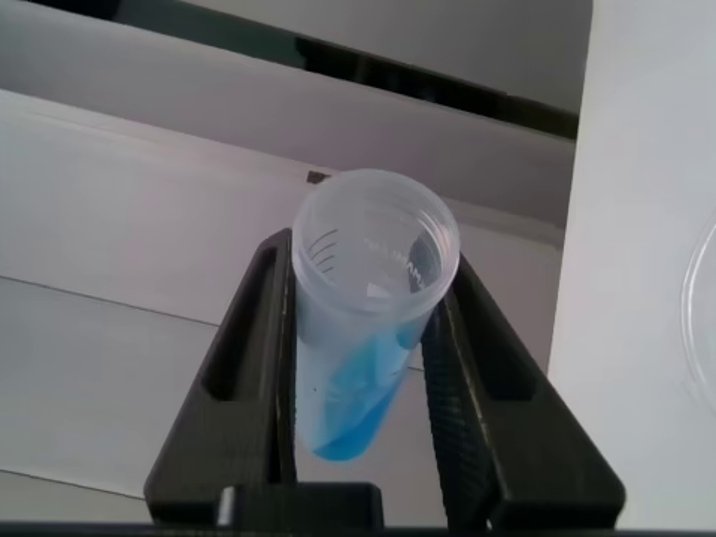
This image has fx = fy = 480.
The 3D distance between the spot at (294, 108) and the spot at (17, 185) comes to 0.590m.
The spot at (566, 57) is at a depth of 1.543m.
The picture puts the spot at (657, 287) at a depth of 0.289m.
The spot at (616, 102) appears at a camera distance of 0.362m.
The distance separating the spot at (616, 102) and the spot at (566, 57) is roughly 1.371m.
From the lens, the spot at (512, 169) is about 1.160m away.
